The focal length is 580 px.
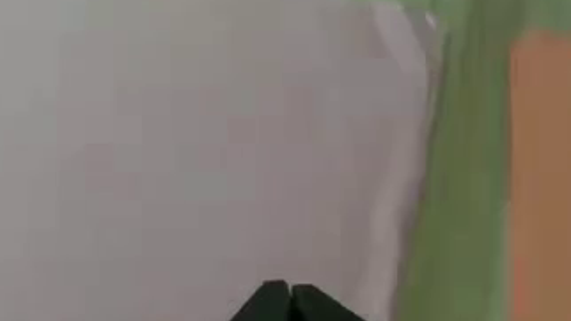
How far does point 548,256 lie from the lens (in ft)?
0.841

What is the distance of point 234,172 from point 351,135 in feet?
0.191

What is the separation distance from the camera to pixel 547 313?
24.4 cm

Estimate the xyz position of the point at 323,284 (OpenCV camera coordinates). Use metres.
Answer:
(0.015, 0.051, 0.234)

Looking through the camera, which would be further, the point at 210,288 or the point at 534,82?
the point at 534,82

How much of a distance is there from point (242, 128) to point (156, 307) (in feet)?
0.296

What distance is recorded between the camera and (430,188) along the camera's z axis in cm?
26.4

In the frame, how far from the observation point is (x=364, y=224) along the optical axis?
0.250m

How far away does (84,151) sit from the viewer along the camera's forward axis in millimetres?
245

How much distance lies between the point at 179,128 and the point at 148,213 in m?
0.044

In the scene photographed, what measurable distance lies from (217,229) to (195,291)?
0.028m

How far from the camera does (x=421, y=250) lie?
248mm

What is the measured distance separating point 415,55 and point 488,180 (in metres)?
0.073

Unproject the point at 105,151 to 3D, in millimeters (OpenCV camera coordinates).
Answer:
(-79, -4, 247)

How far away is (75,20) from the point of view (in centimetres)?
27.7

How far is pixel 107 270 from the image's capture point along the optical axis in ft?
0.728

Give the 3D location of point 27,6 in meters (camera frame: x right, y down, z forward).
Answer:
(-0.127, -0.075, 0.277)

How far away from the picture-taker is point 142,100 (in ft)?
0.860

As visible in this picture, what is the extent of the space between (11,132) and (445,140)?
197 millimetres
